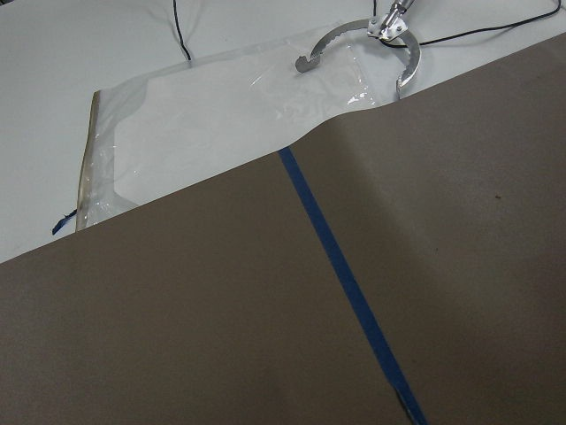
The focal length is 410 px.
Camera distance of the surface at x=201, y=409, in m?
I'd say 0.258 m.
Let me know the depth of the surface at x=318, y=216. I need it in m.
It's 0.309 m away.
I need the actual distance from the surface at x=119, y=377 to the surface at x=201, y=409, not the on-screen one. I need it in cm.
About 6.4 cm, straight-line.
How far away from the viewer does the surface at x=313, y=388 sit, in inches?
Estimated at 9.9 in.
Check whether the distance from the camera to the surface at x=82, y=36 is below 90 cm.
yep
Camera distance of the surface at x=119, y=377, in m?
About 0.278 m.
